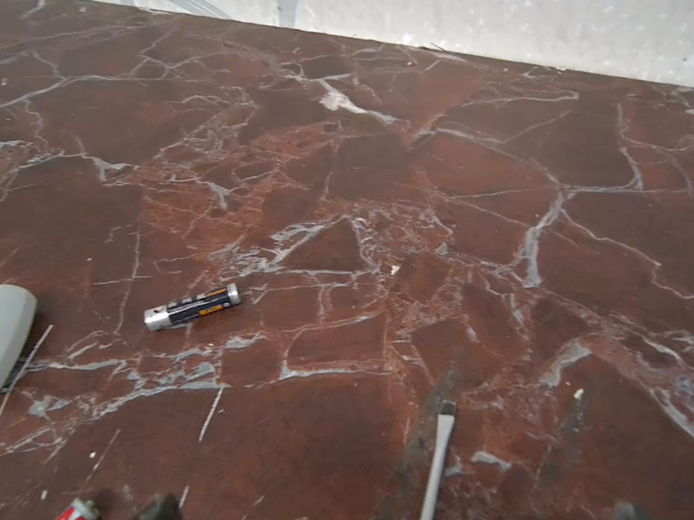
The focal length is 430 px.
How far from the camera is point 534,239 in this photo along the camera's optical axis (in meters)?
0.232

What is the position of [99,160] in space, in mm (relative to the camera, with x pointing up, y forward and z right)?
(62, 309, -164)

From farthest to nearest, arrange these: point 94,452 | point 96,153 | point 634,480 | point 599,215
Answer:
1. point 96,153
2. point 599,215
3. point 94,452
4. point 634,480

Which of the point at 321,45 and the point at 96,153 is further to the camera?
the point at 321,45

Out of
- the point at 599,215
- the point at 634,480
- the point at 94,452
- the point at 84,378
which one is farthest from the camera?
the point at 599,215

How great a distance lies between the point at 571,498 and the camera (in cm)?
15.0

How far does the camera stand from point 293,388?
0.621ft

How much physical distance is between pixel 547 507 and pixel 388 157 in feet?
0.686

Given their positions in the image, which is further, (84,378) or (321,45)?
(321,45)

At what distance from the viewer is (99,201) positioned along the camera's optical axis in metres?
0.283

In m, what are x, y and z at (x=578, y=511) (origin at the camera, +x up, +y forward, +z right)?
(-0.086, 0.147, 0.084)

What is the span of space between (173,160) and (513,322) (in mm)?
238

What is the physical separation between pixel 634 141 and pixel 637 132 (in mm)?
12

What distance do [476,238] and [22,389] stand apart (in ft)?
0.745

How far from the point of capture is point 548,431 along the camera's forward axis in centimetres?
16.6

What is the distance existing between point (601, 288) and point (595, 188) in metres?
0.076

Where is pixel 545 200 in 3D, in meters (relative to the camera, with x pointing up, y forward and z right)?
(0.033, 0.251, 0.120)

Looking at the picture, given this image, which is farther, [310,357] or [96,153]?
[96,153]

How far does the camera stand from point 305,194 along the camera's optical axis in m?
0.271

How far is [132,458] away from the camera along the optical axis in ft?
0.581

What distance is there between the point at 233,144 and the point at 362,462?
22.3 cm

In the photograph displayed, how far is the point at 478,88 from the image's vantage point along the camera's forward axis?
13.23 inches

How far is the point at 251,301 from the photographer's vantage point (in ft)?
0.727
